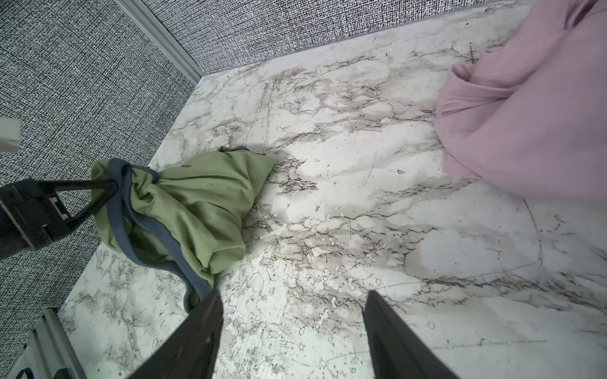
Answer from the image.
point (167, 351) depth value: 6 centimetres
more distant of point (480, 130) / point (294, 183): point (294, 183)
point (422, 134) vs point (285, 88) nearer camera: point (422, 134)
point (176, 66) vs point (242, 211) farther: point (176, 66)
